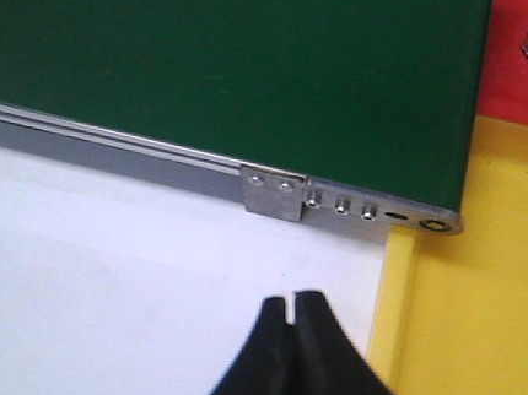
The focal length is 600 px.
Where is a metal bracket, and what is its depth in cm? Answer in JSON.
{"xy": [271, 191], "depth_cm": 31.8}
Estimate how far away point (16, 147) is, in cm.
37.4
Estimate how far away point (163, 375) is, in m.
0.329
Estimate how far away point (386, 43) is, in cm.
32.6
